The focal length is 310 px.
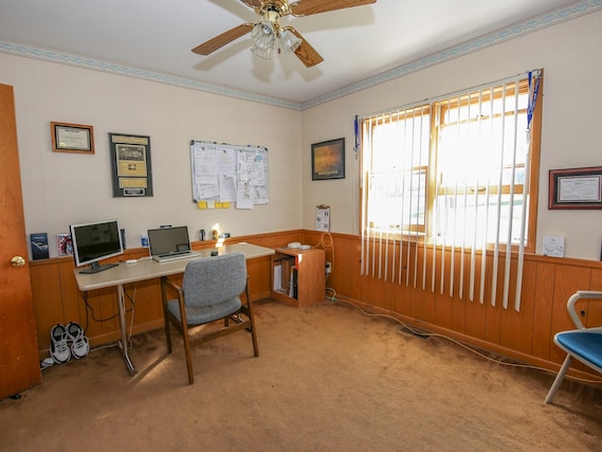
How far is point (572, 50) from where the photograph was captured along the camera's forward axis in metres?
2.08

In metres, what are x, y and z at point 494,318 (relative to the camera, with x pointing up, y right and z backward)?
(-0.76, 1.60, -2.56)

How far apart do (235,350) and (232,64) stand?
260 cm

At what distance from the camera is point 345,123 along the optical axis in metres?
3.61

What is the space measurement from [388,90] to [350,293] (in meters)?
2.30

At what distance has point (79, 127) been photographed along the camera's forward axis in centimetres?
261

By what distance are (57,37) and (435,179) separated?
3285mm

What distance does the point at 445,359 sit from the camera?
97.5 inches

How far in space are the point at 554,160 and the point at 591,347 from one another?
48.8 inches

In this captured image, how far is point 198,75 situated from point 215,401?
9.66 ft

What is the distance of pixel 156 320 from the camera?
10.3 ft

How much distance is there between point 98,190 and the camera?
274cm

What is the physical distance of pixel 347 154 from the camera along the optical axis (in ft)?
11.8

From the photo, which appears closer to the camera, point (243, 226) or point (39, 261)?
point (39, 261)

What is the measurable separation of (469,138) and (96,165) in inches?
126

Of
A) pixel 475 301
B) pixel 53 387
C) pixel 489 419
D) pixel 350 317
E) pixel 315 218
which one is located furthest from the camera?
pixel 315 218

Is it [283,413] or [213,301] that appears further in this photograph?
[213,301]

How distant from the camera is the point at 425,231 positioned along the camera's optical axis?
2.90 metres

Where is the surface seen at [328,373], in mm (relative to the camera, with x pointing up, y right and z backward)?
(-1106, 206, -2313)

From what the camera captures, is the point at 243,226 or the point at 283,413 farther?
the point at 243,226

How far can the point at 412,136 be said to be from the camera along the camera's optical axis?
2933mm

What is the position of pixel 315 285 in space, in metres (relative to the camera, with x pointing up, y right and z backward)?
(-0.72, 0.18, -3.74)

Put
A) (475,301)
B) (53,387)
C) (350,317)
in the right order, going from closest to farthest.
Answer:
(53,387) < (475,301) < (350,317)
